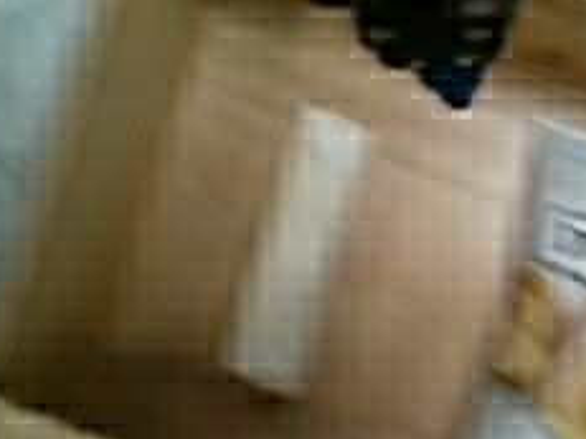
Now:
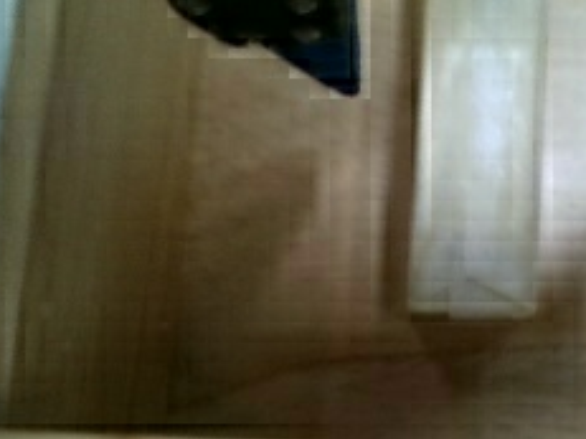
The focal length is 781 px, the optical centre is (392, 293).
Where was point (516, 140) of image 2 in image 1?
[306, 292]
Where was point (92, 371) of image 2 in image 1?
[36, 355]
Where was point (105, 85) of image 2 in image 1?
[82, 213]
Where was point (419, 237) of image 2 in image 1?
[237, 329]
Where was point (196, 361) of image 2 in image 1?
[110, 352]
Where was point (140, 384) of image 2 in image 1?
[68, 361]
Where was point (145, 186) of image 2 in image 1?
[100, 256]
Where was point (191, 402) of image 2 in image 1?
[100, 374]
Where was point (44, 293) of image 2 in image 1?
[16, 320]
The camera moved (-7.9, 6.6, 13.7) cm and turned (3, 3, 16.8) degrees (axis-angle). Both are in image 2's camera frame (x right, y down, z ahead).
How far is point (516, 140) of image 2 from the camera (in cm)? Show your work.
Match in image 1: (306, 292)
Lens distortion: small
With the camera's turn undone = (306, 292) rotated by (-3, -3, -16.8) degrees = (274, 364)
Shift in x = 274 - 516 = -242 px
Pixels from centre = 274 - 392 = -118 px
Depth = (focal length * move right - pixels from centre * move ahead) / shift = (781 * (-7.9) - (-118) * 13.7) / (-242) = (-6169.9 - (-1616.6)) / (-242) = -4553.3 / (-242) = 18.8 cm
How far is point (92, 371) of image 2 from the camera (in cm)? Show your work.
Match in image 1: (36, 355)
Lens distortion: small
With the camera's turn undone = (36, 355) rotated by (-3, -3, -16.8) degrees = (23, 508)
Shift in y = 508 - 371 = 137 px
Pixels from centre = 508 - 293 = 215 px
Depth = (focal length * move down - pixels from centre * move ahead) / shift = (781 * 6.6 - 215 * 13.7) / 137 = (5154.6 - 2945.5) / 137 = 2209.1 / 137 = 16.1 cm
